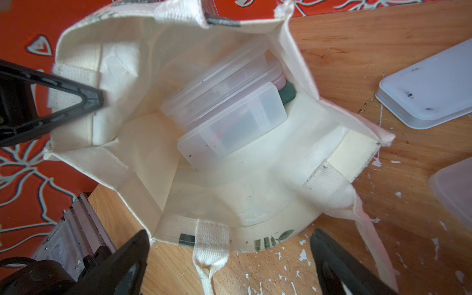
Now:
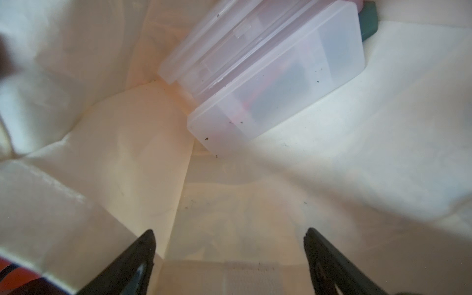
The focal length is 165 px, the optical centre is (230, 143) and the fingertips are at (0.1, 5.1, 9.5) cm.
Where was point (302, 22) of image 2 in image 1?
[251, 89]
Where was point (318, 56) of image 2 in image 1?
[260, 109]
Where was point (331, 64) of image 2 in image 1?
[268, 114]
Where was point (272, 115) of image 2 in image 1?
[235, 145]
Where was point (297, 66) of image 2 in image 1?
[249, 113]
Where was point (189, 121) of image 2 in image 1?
[179, 142]
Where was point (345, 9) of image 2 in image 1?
[271, 88]
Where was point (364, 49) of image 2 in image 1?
[285, 108]
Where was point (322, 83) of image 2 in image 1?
[263, 125]
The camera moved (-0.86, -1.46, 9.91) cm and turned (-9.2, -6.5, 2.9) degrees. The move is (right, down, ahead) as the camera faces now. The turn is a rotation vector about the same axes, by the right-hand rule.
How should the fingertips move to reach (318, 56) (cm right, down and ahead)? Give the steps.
Same point in image 1: (260, 109)
Lens distortion: small
Corrected for the turn = (260, 109) rotated by (9.2, 6.5, -2.9) degrees = (279, 77)
Disparity in x = 279 − 318 = -39 px
Pixels from centre = 279 − 230 = 49 px
Depth = (focal length × move right − pixels from centre × move ahead) / disparity = (165 × (-0.86) − 49 × 9.91) / (-39) = (-141.9 − 485.59) / (-39) = -627.49 / (-39) = 16.1 cm
Right of the camera ≈ 8.6 cm
Down from the camera ≈ -8.0 cm
From the fingertips = (right, down, depth) − fingertips = (8.6, -8.0, 16.1) − (0.1, 5.1, 9.5) = (8.5, -13.1, 6.6) cm
Between the fingers? no
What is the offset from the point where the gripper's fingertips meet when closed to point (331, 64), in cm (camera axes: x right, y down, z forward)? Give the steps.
Same point in image 1: (268, 114)
Lens distortion: small
Corrected for the turn = (268, 114) rotated by (9.2, 6.5, -2.9) degrees = (288, 82)
Disparity in x = 288 − 331 = -43 px
Pixels from centre = 288 − 230 = 58 px
Depth = (focal length × move right − pixels from centre × move ahead) / disparity = (165 × (-0.86) − 58 × 9.91) / (-43) = (-141.9 − 574.78) / (-43) = -716.68 / (-43) = 16.7 cm
Right of the camera ≈ 10.2 cm
Down from the camera ≈ -7.5 cm
From the fingertips = (right, down, depth) − fingertips = (10.2, -7.5, 16.7) − (0.1, 5.1, 9.5) = (10.1, -12.6, 7.2) cm
Between the fingers? no
